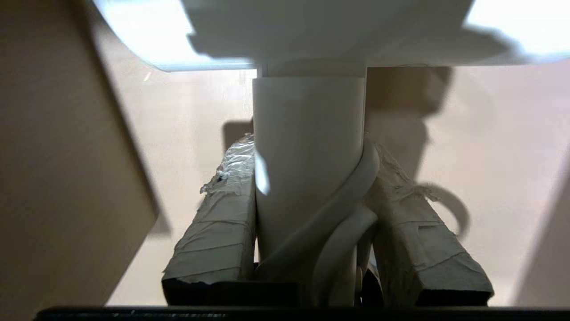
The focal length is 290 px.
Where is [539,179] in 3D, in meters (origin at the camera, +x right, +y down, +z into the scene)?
(0.149, 0.011, 0.168)

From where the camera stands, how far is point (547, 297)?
0.188 meters

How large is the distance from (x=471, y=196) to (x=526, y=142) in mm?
41

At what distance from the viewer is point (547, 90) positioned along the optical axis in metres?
0.142

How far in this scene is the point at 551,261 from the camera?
7.11 inches

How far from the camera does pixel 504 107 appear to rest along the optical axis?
0.483 ft

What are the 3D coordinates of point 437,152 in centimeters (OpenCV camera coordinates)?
(8.6, -0.5, 16.3)

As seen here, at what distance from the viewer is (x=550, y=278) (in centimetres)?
18.4

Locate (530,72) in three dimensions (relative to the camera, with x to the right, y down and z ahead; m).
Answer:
(0.117, -0.043, 0.138)

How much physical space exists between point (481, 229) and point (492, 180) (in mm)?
39

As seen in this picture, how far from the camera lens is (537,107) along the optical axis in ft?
0.481

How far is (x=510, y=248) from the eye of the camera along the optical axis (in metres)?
0.194

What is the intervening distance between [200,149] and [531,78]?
0.176 meters

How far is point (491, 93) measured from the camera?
145 millimetres

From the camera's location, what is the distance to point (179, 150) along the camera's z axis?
0.173m

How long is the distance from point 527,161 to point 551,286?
90 mm
